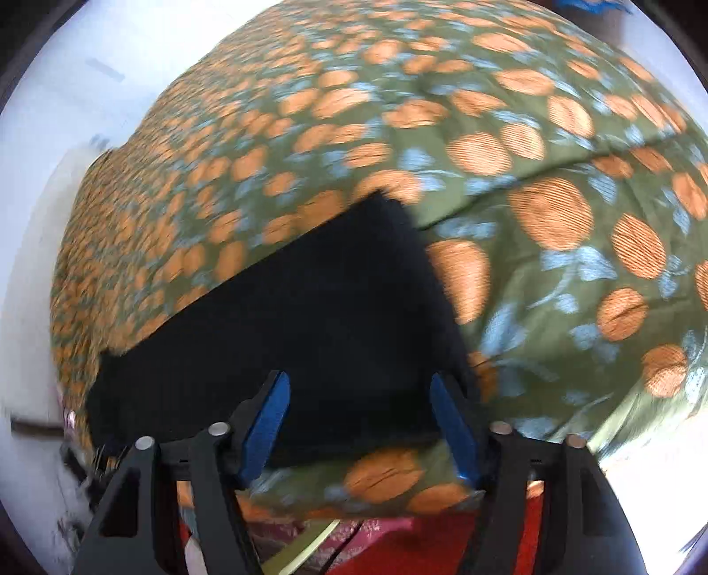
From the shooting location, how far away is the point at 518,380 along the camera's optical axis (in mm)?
109

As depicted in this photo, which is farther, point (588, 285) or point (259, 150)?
point (259, 150)

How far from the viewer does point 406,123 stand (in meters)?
0.177

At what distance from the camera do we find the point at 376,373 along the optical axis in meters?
0.137

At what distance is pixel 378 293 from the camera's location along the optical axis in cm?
14.7

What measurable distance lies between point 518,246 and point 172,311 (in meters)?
0.349

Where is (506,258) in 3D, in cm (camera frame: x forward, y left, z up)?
(12.6, -7.8, 2.4)

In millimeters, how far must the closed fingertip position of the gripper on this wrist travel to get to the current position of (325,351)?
34

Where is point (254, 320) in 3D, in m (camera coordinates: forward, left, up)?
(0.188, 0.075, -0.011)

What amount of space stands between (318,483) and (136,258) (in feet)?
1.850

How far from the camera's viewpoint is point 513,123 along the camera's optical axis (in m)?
0.134

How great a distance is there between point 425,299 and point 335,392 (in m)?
0.070

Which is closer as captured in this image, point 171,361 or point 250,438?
point 250,438

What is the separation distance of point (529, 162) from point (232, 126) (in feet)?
1.293

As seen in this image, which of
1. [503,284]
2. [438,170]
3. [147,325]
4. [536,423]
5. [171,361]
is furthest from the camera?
[147,325]

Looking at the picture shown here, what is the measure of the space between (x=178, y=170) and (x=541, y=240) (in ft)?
1.794

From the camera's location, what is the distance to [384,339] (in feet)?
0.459

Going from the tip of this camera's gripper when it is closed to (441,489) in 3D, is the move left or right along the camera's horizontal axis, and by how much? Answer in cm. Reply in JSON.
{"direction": "right", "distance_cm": 4.0}

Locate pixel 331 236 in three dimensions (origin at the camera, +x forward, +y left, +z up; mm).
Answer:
(174, 17, 45)

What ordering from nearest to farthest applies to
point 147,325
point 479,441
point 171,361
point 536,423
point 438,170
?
point 479,441
point 536,423
point 438,170
point 171,361
point 147,325

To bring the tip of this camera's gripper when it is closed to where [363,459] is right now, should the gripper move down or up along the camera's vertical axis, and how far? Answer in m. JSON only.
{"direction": "down", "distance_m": 0.044}

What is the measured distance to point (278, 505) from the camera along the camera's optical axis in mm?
140

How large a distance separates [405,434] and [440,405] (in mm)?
28

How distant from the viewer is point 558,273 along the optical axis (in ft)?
0.353

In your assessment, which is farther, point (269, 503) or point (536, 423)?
point (269, 503)

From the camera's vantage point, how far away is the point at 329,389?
14.7cm

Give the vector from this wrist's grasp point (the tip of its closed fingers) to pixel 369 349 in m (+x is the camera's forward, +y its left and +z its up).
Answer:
(0.013, -0.005, 0.013)
